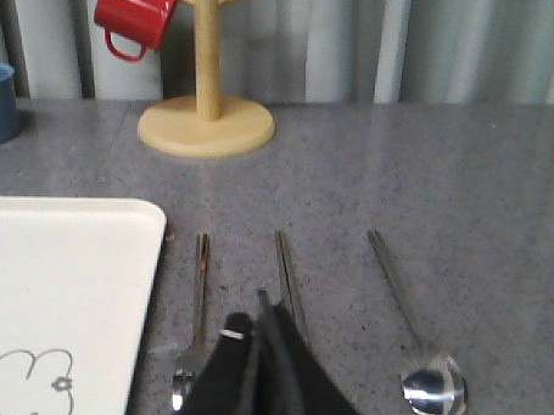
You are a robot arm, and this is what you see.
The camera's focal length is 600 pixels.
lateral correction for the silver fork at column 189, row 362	Left by 4.0 cm.
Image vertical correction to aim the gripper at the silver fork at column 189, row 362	Down.
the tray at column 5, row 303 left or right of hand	Left.
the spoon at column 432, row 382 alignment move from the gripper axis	Right by 10.2 cm, down by 15.5 cm.
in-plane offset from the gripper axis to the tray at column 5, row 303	Left by 16.7 cm, down by 13.9 cm.
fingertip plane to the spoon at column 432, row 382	19.2 cm.
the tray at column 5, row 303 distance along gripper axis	25.1 cm.
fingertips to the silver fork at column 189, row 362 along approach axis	20.0 cm.
